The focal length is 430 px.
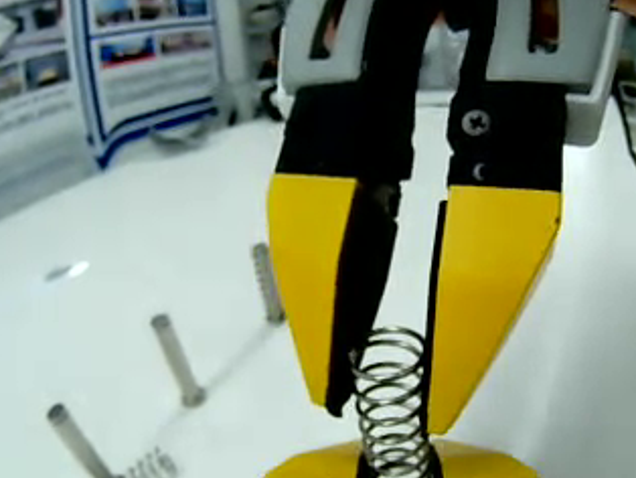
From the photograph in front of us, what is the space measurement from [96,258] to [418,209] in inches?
15.29

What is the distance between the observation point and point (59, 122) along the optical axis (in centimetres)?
186.1

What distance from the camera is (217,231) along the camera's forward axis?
488mm

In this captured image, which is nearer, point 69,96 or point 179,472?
point 179,472

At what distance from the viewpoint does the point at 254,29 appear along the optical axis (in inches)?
108.62

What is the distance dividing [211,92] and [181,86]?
0.242 m

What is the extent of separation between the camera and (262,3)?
2760mm

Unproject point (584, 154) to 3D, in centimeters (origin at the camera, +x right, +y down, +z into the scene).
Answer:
(42.0, -13.8, 58.2)

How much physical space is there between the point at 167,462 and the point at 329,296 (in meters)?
0.172

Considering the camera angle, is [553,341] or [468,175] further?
[553,341]

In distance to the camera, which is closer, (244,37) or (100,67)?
(100,67)

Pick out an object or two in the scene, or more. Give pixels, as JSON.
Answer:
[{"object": "white table", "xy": [1, 294]}, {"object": "coil spring", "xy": [393, 424]}]

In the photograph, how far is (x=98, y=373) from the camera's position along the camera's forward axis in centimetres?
27.1

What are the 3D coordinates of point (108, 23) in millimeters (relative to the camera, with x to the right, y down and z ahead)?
(-1189, -1149, 1935)

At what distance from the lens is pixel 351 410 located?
0.213 m

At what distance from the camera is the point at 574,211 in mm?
393

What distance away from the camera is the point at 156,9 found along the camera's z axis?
2147 mm

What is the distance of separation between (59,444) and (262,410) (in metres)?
0.135
